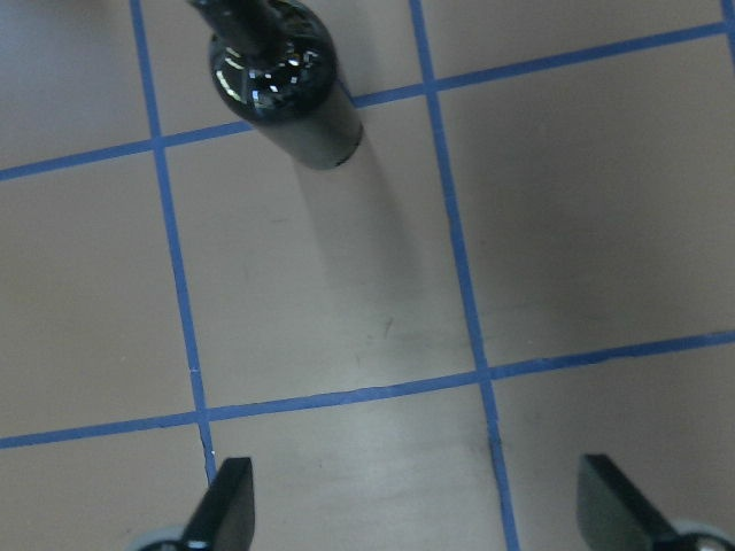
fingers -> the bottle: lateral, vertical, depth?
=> 6.0 cm to the left, 15.7 cm up and 11.2 cm forward
